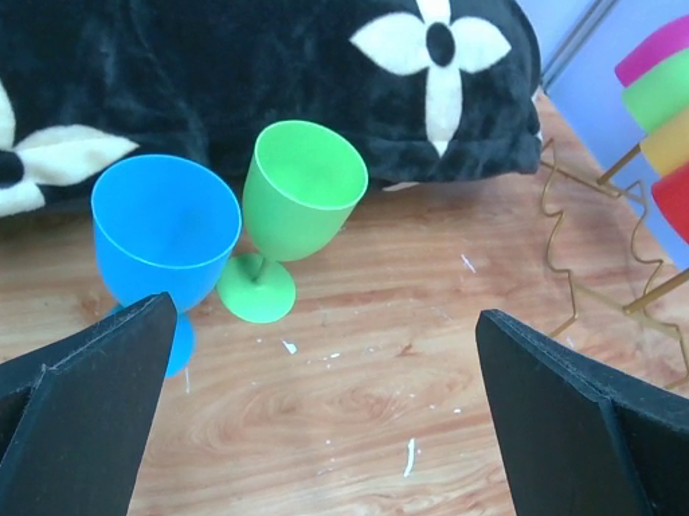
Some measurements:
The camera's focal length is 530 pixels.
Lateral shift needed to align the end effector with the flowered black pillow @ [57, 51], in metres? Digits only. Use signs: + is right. -0.176
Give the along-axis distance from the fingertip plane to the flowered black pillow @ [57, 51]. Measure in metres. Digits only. 0.224
